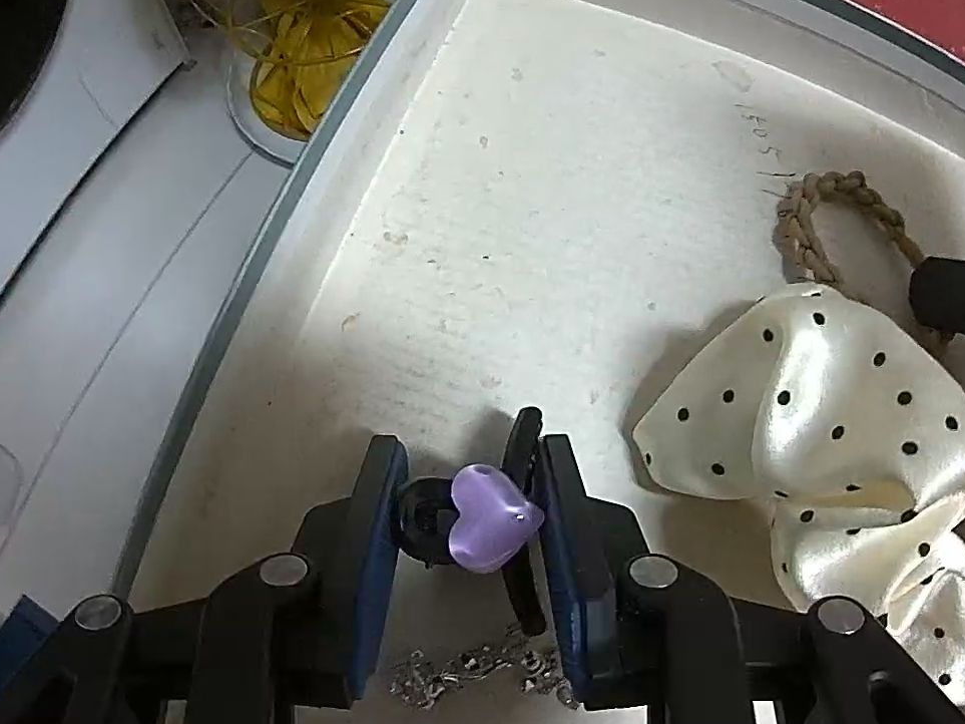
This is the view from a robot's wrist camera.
the purple heart at 495,521 measured width: 16 millimetres.
which farther the cream scrunchie at 813,408 or the tray at 534,196: The tray.
sensor-to-purple heart at 495,521 distance: 101 millimetres.
